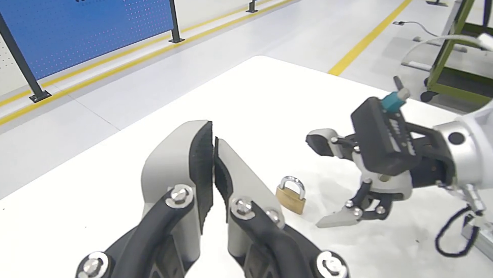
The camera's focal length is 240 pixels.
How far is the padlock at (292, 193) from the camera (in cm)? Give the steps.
Physical size ≈ 4.4 cm
Edge pixels: (277, 186), (305, 200)
Size in pixels = √((305 - 277)² + (200 - 186)²) = 31 px
Distance = focal length × physical size / size in pixels = 240 × 4.4 / 31 = 34.1 cm
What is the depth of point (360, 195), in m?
0.284
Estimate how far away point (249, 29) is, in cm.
274.0
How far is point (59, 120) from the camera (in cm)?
160.1
